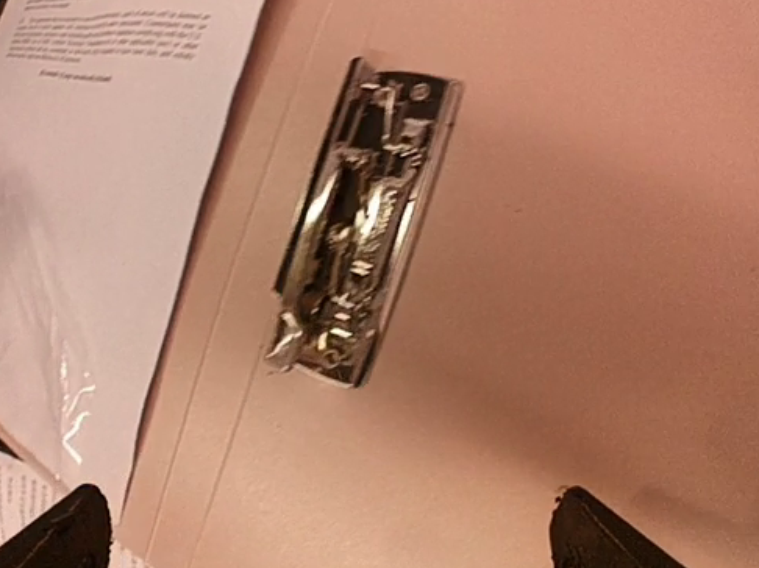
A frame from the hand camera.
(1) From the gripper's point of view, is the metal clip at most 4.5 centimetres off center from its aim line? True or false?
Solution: True
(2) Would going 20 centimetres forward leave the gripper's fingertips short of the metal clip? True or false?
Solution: False
